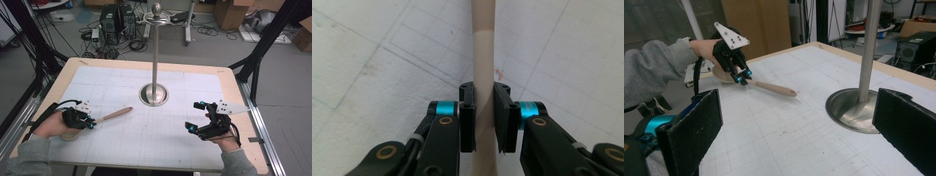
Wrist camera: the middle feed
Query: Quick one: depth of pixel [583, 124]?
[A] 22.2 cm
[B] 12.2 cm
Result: [B]
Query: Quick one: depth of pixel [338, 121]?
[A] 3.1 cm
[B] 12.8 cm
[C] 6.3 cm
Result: [B]
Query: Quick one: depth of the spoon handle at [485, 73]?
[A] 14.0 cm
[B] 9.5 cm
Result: [B]
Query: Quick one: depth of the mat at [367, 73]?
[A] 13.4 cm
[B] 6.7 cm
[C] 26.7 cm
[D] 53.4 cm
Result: [A]
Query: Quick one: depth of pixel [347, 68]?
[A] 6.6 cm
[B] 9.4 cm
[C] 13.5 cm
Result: [C]
